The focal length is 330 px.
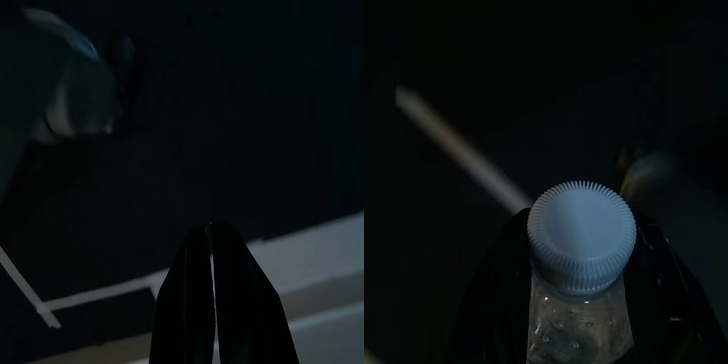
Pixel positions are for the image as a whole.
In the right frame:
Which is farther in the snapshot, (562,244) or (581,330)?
(581,330)

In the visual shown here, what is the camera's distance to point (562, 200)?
8.4 centimetres

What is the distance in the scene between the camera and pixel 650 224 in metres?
0.085

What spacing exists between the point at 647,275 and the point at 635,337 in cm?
1.7

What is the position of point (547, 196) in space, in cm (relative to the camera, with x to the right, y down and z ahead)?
(0.1, 0.4, 8.7)

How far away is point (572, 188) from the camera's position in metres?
0.087

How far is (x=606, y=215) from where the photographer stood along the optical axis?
0.265 ft

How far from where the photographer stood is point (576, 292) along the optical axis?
0.267 ft

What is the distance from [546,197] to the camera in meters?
0.087

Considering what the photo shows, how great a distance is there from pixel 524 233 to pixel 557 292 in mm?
18

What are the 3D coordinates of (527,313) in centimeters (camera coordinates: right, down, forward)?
(-0.4, 2.9, 7.3)

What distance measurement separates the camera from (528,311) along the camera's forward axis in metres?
0.074

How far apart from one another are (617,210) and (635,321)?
2.7cm

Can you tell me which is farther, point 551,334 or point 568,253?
point 551,334

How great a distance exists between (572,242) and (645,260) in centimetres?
1.8

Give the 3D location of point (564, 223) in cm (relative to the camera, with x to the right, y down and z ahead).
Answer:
(0.5, 1.0, 8.0)

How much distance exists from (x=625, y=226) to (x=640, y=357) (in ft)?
0.099

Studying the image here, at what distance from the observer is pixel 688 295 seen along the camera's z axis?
69 millimetres

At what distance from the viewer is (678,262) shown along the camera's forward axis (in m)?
0.077

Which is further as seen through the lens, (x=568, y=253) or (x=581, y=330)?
(x=581, y=330)
